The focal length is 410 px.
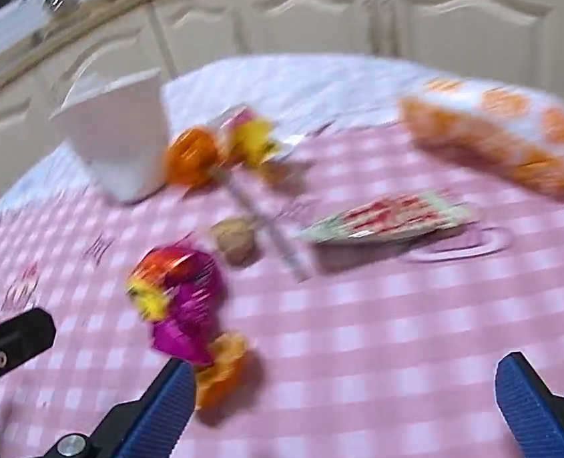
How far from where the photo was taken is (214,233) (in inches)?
8.67

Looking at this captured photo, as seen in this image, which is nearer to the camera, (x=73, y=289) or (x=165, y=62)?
(x=73, y=289)

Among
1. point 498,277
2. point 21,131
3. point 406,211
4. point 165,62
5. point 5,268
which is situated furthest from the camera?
point 165,62

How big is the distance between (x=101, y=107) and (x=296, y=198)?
0.153 metres

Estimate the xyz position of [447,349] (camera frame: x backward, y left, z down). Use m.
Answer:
(-0.151, -0.066, 0.048)

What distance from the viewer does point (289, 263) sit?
0.211 meters

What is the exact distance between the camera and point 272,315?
0.190 metres

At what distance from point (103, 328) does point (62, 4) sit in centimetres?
175.4

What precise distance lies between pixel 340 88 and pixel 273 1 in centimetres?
71.4

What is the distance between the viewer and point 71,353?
20.8cm

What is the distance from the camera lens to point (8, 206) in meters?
0.383

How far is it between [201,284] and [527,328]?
0.485 ft

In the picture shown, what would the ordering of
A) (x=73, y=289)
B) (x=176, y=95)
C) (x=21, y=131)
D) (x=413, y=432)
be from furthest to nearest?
(x=21, y=131) → (x=176, y=95) → (x=73, y=289) → (x=413, y=432)

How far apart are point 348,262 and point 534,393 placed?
0.125m

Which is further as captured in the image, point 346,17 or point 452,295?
point 346,17

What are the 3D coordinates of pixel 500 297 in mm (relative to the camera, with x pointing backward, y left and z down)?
(-160, -94, 30)

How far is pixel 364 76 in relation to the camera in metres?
0.353

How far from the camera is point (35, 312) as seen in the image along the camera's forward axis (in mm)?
148

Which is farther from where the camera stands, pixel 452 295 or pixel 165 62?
pixel 165 62

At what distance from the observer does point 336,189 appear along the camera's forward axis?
24.4 centimetres

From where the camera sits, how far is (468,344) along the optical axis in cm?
14.9

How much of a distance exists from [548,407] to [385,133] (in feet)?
0.753

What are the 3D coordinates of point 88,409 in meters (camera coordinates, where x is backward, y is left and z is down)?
(-0.177, 0.101, 0.088)
